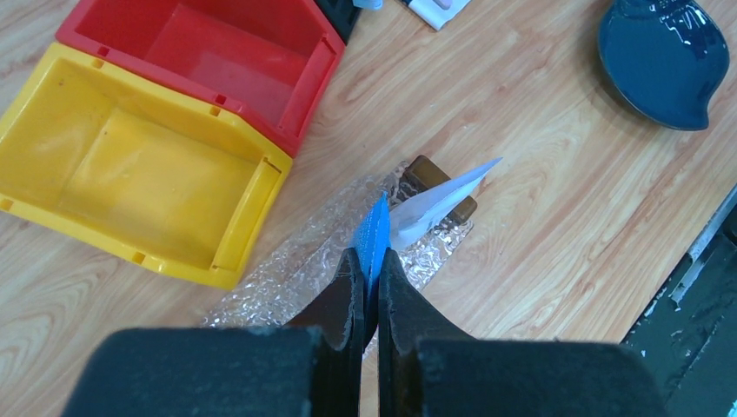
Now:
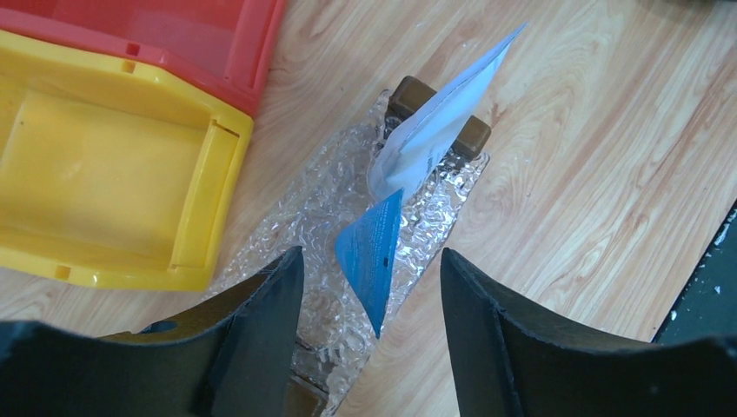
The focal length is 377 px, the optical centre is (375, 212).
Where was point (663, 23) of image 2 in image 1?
[620, 134]
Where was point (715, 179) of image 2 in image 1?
[649, 263]
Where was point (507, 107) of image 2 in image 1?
[492, 180]
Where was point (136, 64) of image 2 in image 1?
[221, 110]
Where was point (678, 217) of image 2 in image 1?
[618, 289]
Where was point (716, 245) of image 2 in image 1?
[645, 316]
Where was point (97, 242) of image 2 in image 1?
[146, 238]
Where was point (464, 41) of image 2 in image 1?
[465, 124]
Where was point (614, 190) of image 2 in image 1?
[569, 260]
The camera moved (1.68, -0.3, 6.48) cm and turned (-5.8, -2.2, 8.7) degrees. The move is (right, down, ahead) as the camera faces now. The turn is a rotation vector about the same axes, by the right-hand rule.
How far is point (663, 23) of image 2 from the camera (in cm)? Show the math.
In image 1: (620, 134)
Lens distortion: small
Without the rotation = (620, 134) rotated by (5.8, 2.2, -8.7) degrees = (631, 51)
Shift in x = 631 − 663 = -32 px
Pixels from centre = 631 − 375 = 256 px
Depth = (focal length × move right − pixels from centre × move ahead) / shift = (377 × 1.68 − 256 × 6.48) / (-32) = (633.36 − 1658.88) / (-32) = -1025.52 / (-32) = 32.0 cm
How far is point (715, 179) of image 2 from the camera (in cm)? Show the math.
In image 1: (649, 263)
Lens distortion: small
Without the rotation = (649, 263) rotated by (5.8, 2.2, -8.7) degrees = (673, 181)
Shift in x = 673 − 715 = -42 px
Pixels from centre = 673 − 375 = 298 px
Depth = (focal length × move right − pixels from centre × move ahead) / shift = (377 × 1.68 − 298 × 6.48) / (-42) = (633.36 − 1931.04) / (-42) = -1297.68 / (-42) = 30.9 cm
